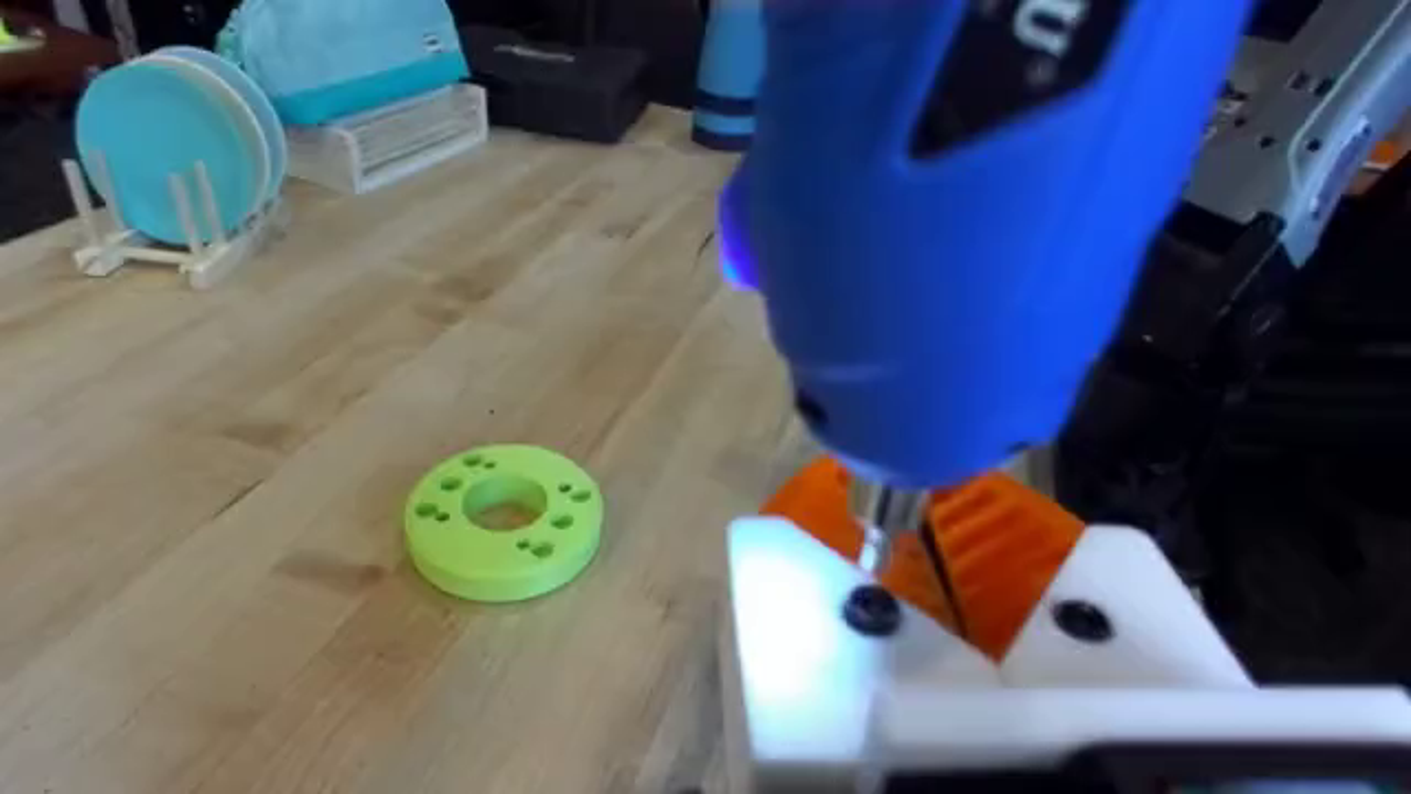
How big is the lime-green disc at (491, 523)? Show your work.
True size ≈ 8.6 cm
Endpoints: (404, 523), (600, 523)
Apparent size = 600 − 404 = 196 px
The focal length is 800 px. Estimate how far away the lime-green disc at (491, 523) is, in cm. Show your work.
Distance from the camera = focal length × true size ÷ apparent size = 800 × 8.6 ÷ 196 = 35.1 cm
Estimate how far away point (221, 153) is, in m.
0.53
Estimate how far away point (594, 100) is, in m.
0.80
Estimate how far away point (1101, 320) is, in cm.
8.7
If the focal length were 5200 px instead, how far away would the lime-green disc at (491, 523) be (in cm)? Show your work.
Distance from the camera = focal length × true size ÷ apparent size = 5200 × 8.6 ÷ 196 = 228.2 cm
